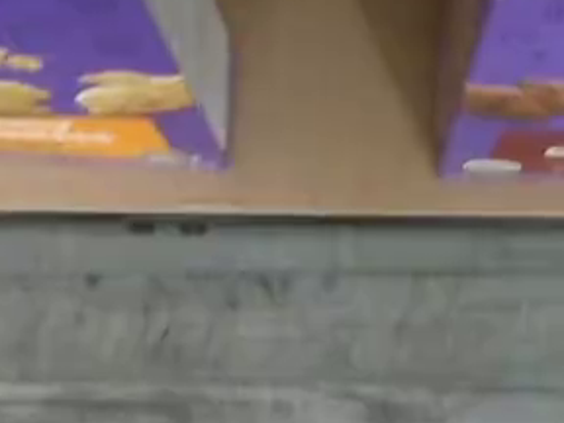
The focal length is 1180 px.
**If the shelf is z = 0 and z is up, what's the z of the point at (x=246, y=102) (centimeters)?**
Its height is 0.0 centimetres.

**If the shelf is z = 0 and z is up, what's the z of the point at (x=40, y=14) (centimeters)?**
It's 17.6 centimetres up.

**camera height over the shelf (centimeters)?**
The camera is at 45.4 centimetres.

